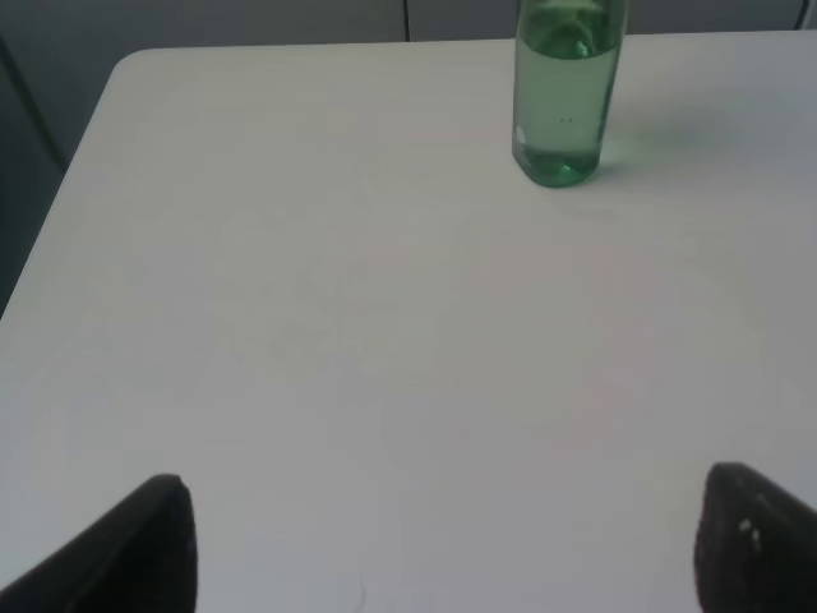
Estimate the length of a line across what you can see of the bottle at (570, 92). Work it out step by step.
Actual size: about 6.2 cm
Endpoints: (513, 88), (610, 95)
Size in the image = sqrt((610 - 513)^2 + (95 - 88)^2) = 97 px
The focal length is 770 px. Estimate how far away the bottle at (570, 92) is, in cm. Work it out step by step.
Depth = focal length * actual size / size in the image = 770 * 6.2 / 97 = 49.2 cm
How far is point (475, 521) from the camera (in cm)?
39.4
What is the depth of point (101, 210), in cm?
54.1
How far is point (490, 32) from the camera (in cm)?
76.4
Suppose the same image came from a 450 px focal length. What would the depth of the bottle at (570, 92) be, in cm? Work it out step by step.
Depth = focal length * actual size / size in the image = 450 * 6.2 / 97 = 28.8 cm
